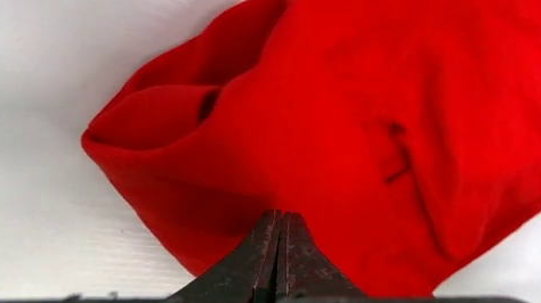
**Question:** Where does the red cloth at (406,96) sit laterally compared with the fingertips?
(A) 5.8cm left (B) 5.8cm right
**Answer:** B

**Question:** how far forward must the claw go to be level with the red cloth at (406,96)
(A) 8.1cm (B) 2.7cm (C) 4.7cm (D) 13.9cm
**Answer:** A

